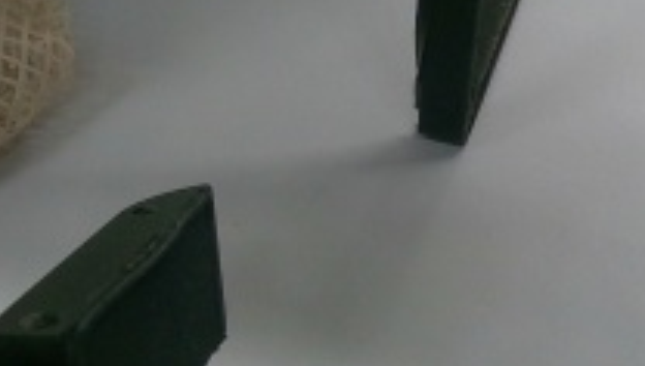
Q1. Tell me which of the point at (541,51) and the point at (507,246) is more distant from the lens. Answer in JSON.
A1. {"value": "point at (541,51)"}

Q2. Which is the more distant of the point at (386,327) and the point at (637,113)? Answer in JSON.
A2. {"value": "point at (637,113)"}

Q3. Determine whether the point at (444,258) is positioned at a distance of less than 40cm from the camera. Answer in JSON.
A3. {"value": true}

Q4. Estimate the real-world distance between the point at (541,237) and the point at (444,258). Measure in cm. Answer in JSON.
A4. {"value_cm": 2.4}

